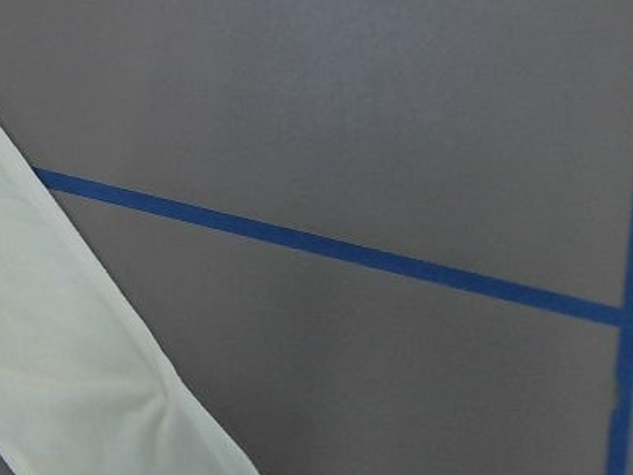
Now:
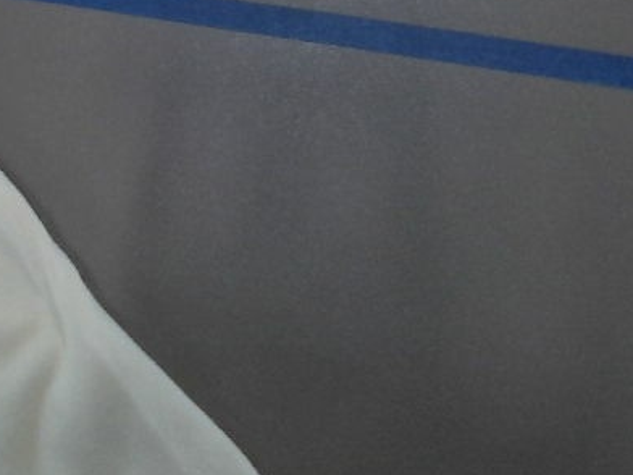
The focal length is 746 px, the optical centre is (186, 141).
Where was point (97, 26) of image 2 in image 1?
[184, 232]
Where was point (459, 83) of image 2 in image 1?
[368, 277]
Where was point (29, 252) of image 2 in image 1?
[151, 357]
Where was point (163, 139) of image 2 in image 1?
[217, 299]
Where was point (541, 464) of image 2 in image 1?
[384, 471]
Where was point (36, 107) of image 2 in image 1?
[153, 276]
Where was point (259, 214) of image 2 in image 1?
[262, 341]
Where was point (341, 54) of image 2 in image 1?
[309, 257]
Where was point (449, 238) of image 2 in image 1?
[354, 360]
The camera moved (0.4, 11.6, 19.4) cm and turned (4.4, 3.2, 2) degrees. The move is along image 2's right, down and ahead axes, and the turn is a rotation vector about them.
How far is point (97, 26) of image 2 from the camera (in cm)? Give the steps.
Same point in image 1: (184, 232)
Lens distortion: small
Corrected for the turn = (184, 232) rotated by (-4.4, -3.2, -2) degrees = (146, 292)
Parallax in y = 292 - 26 = 266 px
Pixels from centre = 292 - 141 = 151 px
Depth = (focal length * move down - pixels from centre * move ahead) / parallax = (746 * 11.6 - 151 * 19.4) / 266 = (8653.6 - 2929.4) / 266 = 5724.2 / 266 = 21.5 cm
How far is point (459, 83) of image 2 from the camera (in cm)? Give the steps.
Same point in image 1: (368, 277)
Lens distortion: small
Corrected for the turn = (368, 277) rotated by (-4.4, -3.2, -2) degrees = (333, 329)
Parallax in y = 329 - 83 = 246 px
Pixels from centre = 329 - 141 = 188 px
Depth = (focal length * move down - pixels from centre * move ahead) / parallax = (746 * 11.6 - 188 * 19.4) / 246 = (8653.6 - 3647.2) / 246 = 5006.4 / 246 = 20.4 cm
